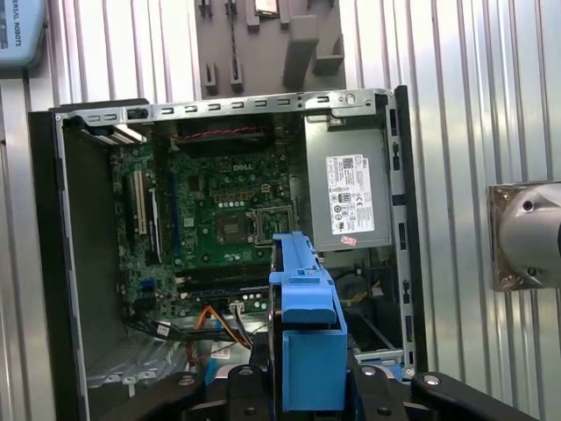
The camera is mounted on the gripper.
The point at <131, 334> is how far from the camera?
48.3 cm
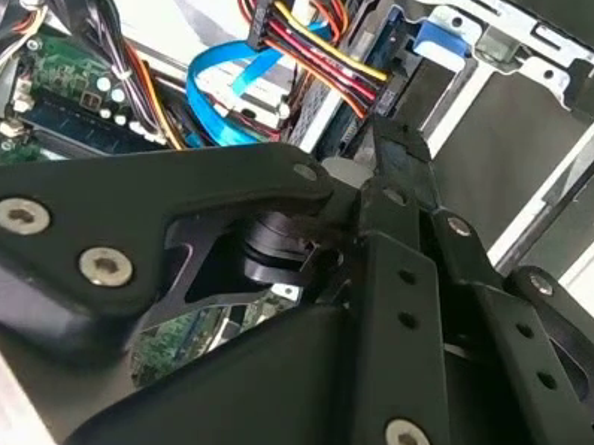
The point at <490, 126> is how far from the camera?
31.1 cm
